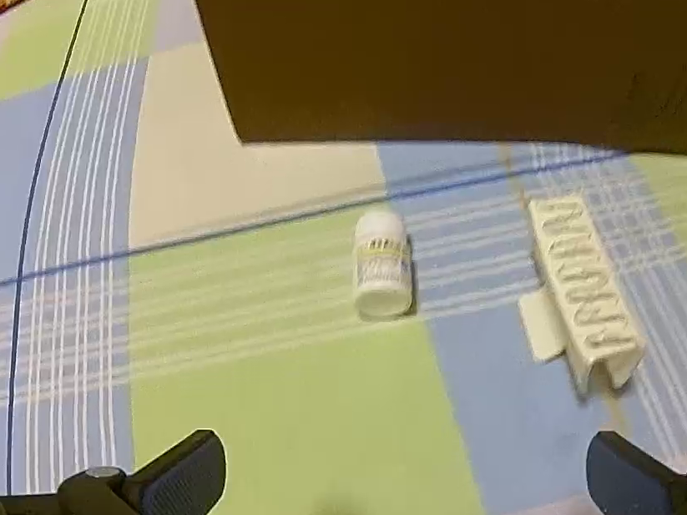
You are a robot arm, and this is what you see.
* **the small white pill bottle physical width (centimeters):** 3
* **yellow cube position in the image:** not in this picture
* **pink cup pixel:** no pink cup visible
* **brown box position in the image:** x=502, y=65
